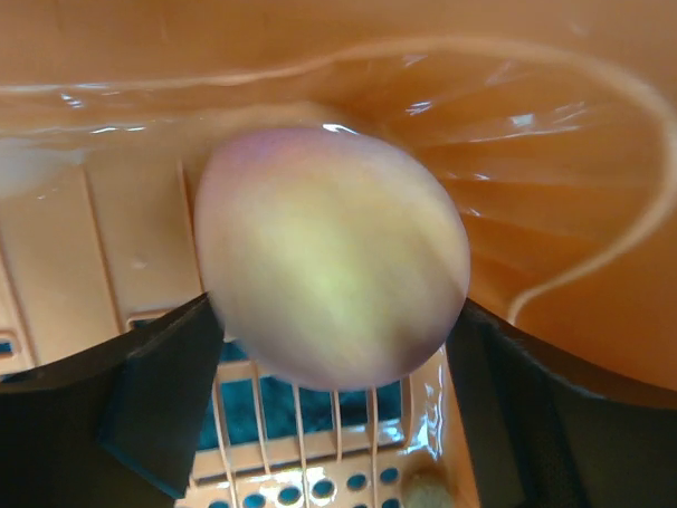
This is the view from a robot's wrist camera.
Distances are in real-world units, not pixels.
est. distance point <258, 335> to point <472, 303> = 65 millimeters.
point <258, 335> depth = 116 millimeters.
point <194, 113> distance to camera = 151 millimeters.
